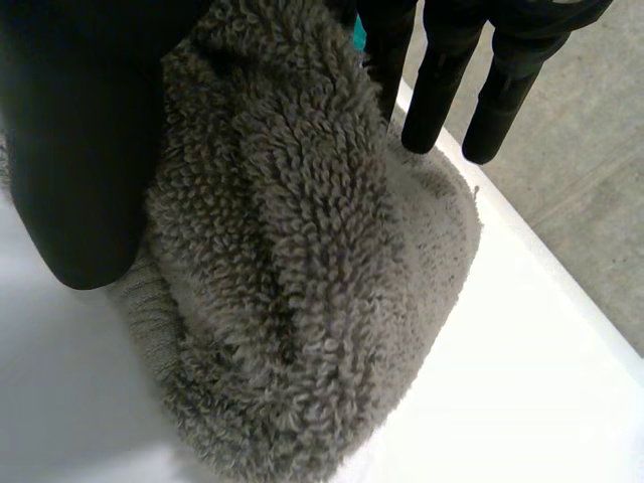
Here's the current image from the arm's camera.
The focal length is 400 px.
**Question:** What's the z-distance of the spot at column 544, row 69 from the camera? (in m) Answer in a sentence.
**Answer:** The estimated depth of the spot at column 544, row 69 from the camera is 0.636 meters.

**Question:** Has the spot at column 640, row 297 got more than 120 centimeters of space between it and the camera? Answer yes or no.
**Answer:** no

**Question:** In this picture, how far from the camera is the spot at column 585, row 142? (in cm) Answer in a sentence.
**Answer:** From the viewpoint of this photo, the spot at column 585, row 142 is 59.2 centimeters away.

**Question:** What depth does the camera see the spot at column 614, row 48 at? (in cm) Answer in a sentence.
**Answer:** The distance from the camera to the spot at column 614, row 48 is 57.5 centimeters.

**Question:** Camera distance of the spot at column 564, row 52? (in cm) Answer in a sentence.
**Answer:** The spot at column 564, row 52 is at a depth of 61.9 centimeters.

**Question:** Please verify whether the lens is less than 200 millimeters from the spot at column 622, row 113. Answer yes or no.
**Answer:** no

